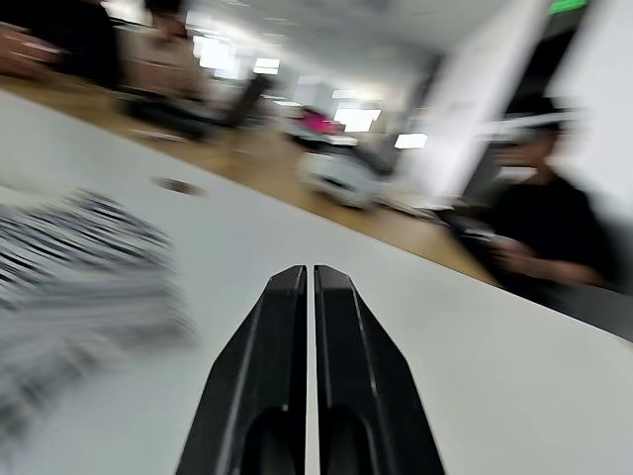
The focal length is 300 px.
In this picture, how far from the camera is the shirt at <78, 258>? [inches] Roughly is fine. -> roughly 9 inches
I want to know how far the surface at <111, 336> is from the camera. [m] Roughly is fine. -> roughly 0.19 metres
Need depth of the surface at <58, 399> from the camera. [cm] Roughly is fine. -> roughly 15 centimetres
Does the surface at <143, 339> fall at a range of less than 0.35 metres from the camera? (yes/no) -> yes
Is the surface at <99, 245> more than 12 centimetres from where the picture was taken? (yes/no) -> yes
